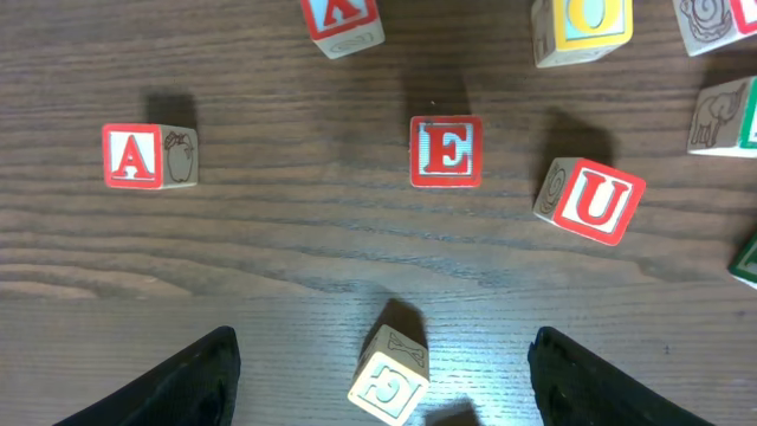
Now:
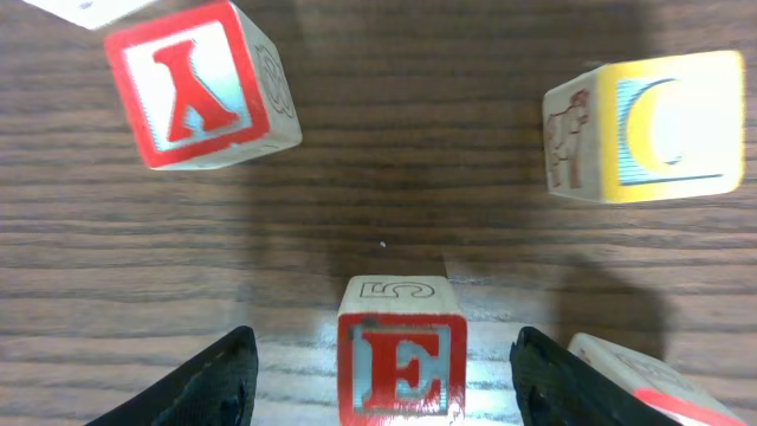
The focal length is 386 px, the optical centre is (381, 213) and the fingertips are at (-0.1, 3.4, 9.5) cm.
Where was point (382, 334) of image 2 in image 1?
[435, 128]
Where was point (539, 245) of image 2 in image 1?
[531, 101]
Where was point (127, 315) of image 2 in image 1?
[274, 154]
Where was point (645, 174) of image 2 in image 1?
[580, 33]
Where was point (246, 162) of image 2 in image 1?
[350, 55]
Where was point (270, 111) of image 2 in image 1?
[376, 9]
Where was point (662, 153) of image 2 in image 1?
[589, 20]
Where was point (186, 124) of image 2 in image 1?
[333, 16]
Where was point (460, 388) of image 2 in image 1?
[479, 162]
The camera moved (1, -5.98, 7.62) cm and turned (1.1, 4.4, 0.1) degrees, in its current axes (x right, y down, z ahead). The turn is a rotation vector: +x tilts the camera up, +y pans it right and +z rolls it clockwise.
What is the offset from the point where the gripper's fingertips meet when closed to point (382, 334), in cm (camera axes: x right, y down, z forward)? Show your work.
Match in image 1: (435, 128)
Lens distortion: small
Corrected for the turn = (435, 128) rotated by (-1.1, -4.4, -0.1) degrees = (405, 136)
Parallax in y = 136 - 334 = -198 px
Pixels from centre = 136 - 213 = -77 px
Depth = (focal length * move down - pixels from centre * move ahead) / parallax = (386 * (-5.98) - (-77) * 7.62) / (-198) = (-2308.28 - (-586.74)) / (-198) = -1721.54 / (-198) = 8.7 cm
Right of the camera = (x - centre x) * depth / focal length = (382 - 381) * 8.7 / 386 = 0.0 cm
Down from the camera = (y - centre y) * depth / focal length = (334 - 213) * 8.7 / 386 = 2.7 cm
From the fingertips = (right, down, depth) - fingertips = (0.0, 2.7, 8.7) - (-0.1, 3.4, 9.5) = (0.1, -0.7, -0.8) cm
If I closed now, would that point be between the fingertips? yes
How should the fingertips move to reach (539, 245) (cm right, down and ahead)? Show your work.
Match in image 1: (531, 101)
Lens distortion: small
Corrected for the turn = (531, 101) rotated by (-1.1, -4.4, -0.1) degrees = (497, 112)
Parallax in y = 112 - 245 = -133 px
Pixels from centre = 112 - 213 = -101 px
Depth = (focal length * move down - pixels from centre * move ahead) / parallax = (386 * (-5.98) - (-101) * 7.62) / (-133) = (-2308.28 - (-769.62)) / (-133) = -1538.66 / (-133) = 11.6 cm
Right of the camera = (x - centre x) * depth / focal length = (539 - 381) * 11.6 / 386 = 4.7 cm
Down from the camera = (y - centre y) * depth / focal length = (245 - 213) * 11.6 / 386 = 1.0 cm
From the fingertips = (right, down, depth) - fingertips = (4.7, 1.0, 11.6) - (-0.1, 3.4, 9.5) = (4.8, -2.4, 2.1) cm
If I closed now, would that point be between the fingertips? no
